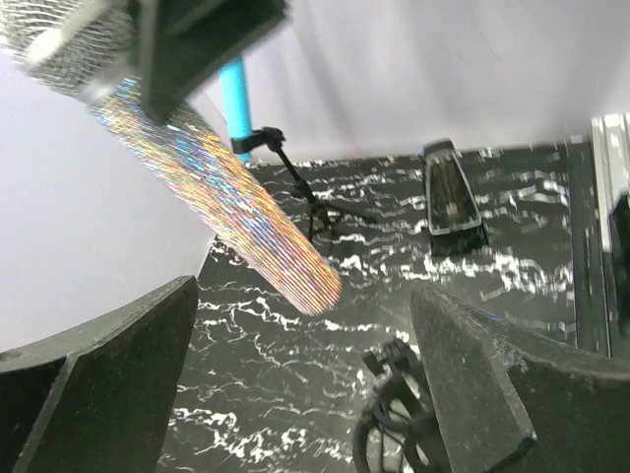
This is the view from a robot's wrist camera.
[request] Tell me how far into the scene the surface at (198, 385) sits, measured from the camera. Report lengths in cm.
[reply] approx. 71.6 cm
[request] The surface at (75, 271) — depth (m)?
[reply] approx. 0.630 m
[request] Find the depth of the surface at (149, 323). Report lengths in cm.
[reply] approx. 10.6 cm
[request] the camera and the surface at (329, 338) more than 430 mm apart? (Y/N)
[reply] Y
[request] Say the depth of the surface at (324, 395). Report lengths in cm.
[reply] approx. 61.3 cm
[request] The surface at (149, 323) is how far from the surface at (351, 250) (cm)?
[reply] approx. 64.5 cm
